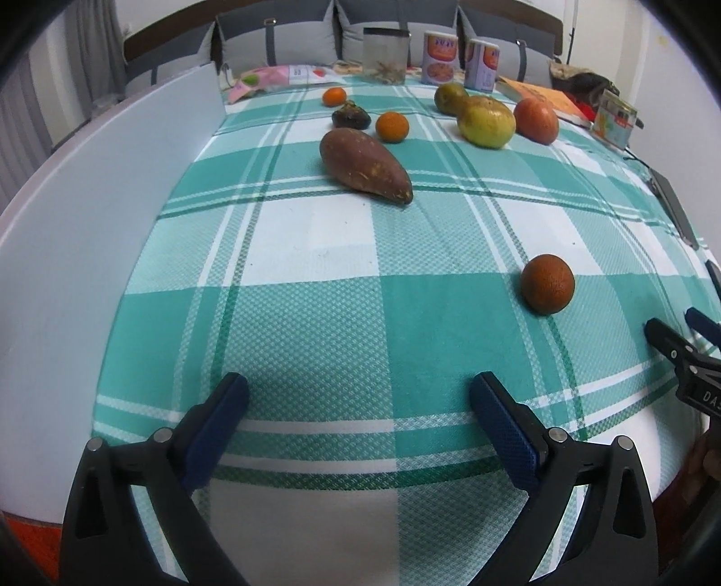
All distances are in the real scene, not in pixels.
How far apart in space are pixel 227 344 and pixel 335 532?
0.318 ft

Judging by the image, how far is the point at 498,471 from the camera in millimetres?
87

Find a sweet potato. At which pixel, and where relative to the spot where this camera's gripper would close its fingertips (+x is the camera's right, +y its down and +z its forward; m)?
[363,166], offset (0.004, -0.120, 0.035)

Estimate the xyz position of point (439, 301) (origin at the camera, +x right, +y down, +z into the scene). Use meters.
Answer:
(0.041, 0.001, 0.134)

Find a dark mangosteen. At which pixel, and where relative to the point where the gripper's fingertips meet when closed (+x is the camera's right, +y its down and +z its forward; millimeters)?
(352,117), offset (-5, -218, 110)

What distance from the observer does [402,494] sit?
8.6 cm

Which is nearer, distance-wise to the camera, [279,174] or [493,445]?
[493,445]

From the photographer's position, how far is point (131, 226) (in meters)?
0.153

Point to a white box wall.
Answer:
(81, 217)

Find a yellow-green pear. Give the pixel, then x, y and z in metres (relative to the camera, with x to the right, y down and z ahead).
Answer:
(487,122), at (0.126, -0.171, 0.209)

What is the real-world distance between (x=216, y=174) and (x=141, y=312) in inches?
5.91

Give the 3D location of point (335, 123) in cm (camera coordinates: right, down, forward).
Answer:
(-2.2, -18.2, 24.9)

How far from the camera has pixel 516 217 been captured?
0.172 meters

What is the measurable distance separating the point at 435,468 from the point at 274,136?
31.6 centimetres

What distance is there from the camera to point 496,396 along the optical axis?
3.43 inches

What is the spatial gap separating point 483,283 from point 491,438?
0.271 feet

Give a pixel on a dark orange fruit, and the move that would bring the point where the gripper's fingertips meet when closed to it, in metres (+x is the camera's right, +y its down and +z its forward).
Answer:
[548, 283], offset (0.095, -0.042, -0.016)

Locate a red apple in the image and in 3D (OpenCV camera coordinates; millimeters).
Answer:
(536,121), at (226, -222, 241)

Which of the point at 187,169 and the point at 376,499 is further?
the point at 187,169

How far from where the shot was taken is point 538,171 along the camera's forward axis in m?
0.219

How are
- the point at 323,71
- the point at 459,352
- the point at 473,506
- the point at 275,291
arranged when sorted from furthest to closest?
1. the point at 323,71
2. the point at 275,291
3. the point at 459,352
4. the point at 473,506

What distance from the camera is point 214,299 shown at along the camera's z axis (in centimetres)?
13.9

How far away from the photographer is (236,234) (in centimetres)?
16.7
